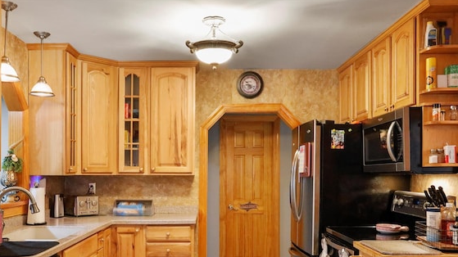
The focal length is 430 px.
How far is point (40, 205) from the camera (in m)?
3.572
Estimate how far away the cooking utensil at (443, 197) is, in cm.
274.4
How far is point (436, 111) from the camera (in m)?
2.811
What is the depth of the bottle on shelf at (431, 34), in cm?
283.6
